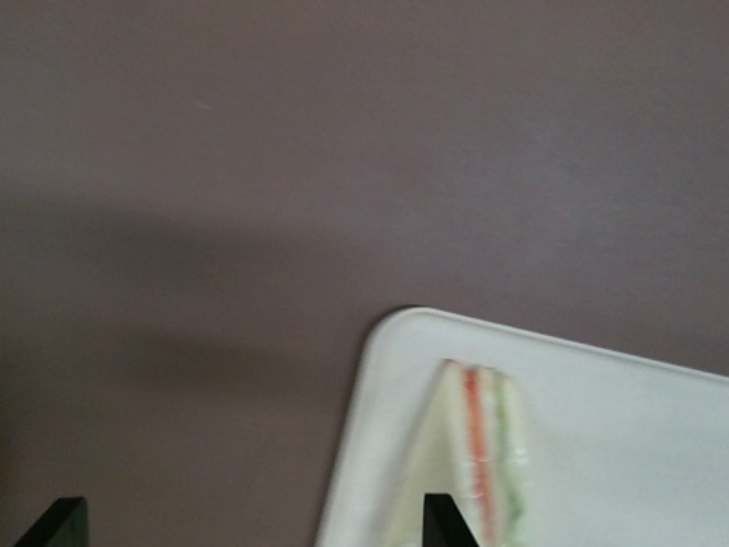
The spot at (x=416, y=284) is how far from the camera?
A. 19.1 cm B. 5.2 cm C. 10.0 cm D. 36.6 cm
D.
What's the camera depth reading for the spot at (x=158, y=363)?
A. 65.3 cm B. 36.4 cm C. 20.4 cm
B.
Distance of the spot at (x=106, y=36) from the lens?
A. 34.1 cm B. 10.7 cm C. 15.7 cm D. 23.2 cm
A.
